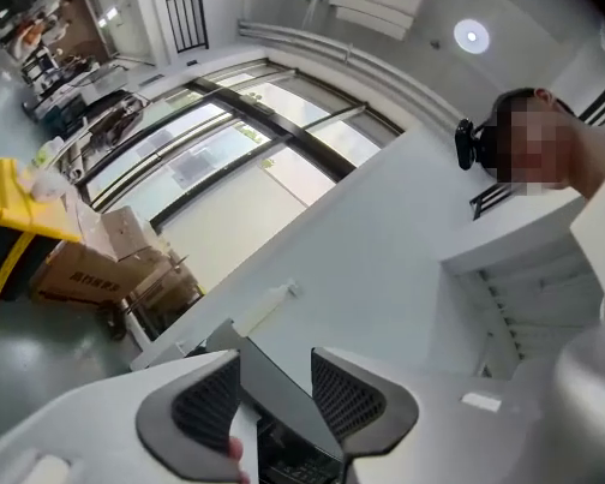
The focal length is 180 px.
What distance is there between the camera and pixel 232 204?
1652 millimetres

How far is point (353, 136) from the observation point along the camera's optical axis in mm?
2419

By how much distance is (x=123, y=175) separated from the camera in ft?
5.129

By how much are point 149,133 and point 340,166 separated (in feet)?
8.694

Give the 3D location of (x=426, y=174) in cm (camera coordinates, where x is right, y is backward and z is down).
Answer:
(136.1, -179.5, -74.7)

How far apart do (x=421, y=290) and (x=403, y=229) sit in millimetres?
499

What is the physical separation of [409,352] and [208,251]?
1.793 meters

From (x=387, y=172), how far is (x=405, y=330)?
4.563 ft

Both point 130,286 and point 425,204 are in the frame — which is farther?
point 425,204

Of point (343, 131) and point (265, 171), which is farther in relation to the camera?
point (343, 131)

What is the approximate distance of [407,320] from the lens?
117.5cm

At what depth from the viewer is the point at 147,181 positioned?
62.53 inches

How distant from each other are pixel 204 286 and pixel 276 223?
2.757 ft

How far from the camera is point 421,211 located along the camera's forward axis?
1.568 meters

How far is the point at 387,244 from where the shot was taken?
1366mm

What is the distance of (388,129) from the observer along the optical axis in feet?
8.806

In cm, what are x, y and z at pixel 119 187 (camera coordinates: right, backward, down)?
(-208.1, -146.0, -70.7)

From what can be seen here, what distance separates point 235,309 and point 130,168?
2289mm

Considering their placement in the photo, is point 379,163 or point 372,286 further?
point 379,163

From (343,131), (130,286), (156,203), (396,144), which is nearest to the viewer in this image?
(130,286)

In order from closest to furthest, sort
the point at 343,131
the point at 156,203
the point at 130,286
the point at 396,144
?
the point at 130,286, the point at 156,203, the point at 396,144, the point at 343,131

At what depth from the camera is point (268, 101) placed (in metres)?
2.247

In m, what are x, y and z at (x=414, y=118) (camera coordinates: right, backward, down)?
(1.848, -2.494, -2.007)
